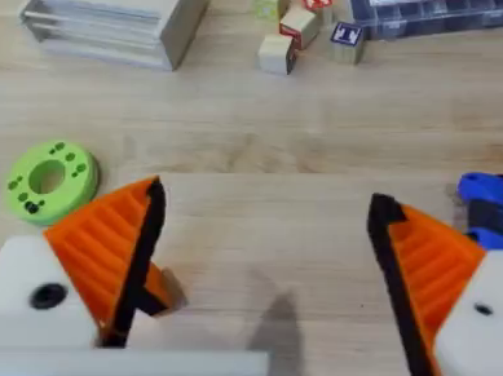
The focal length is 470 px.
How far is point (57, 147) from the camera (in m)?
0.48
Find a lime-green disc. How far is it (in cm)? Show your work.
Pixel: (54, 173)
Endpoints: (9, 206), (91, 155)
Size in the image = sqrt((91 - 9)^2 + (206 - 155)^2) = 97 px
Real size: about 8.9 cm
Distance from the camera = focal length * real size / size in the image = 470 * 8.9 / 97 = 43.1 cm
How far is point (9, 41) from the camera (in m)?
0.59
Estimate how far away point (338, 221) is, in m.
0.43
